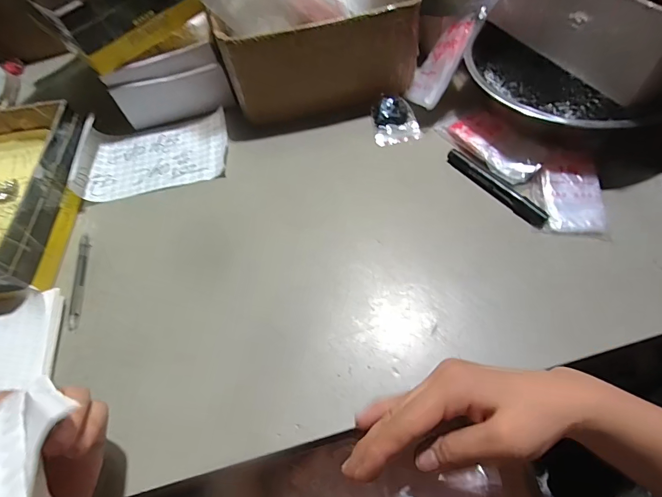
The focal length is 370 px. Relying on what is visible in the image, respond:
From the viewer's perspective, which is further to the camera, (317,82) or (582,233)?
(317,82)

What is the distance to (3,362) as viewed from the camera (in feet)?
1.16

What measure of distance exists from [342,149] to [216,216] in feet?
0.60

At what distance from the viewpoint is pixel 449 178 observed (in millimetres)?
448

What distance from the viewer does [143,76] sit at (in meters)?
0.49

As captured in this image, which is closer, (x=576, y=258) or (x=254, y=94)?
(x=576, y=258)

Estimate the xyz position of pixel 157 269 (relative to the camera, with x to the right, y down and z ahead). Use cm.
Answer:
(-19.9, 2.4, 42.8)

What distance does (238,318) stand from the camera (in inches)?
15.55

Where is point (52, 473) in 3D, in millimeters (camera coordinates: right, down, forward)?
(-187, 151, 252)

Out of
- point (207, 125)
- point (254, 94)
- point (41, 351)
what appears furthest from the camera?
point (207, 125)

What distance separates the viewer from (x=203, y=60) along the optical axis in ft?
1.63

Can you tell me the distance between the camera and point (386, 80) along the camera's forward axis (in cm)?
52.1

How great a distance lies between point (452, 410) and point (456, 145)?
0.33 metres

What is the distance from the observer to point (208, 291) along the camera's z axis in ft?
1.37

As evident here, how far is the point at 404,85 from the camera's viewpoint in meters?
0.53

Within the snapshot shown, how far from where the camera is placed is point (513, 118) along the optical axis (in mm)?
455

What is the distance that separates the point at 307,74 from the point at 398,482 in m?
0.49

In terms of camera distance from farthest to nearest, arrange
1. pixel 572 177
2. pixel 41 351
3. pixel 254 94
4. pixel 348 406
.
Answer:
pixel 254 94 → pixel 572 177 → pixel 41 351 → pixel 348 406

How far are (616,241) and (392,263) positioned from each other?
9.06 inches

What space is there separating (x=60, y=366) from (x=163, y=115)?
0.35 m

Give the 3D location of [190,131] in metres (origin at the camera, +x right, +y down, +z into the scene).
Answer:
(-0.202, -0.168, 0.538)

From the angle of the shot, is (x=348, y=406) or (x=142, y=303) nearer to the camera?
(x=348, y=406)

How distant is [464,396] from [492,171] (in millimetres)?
286
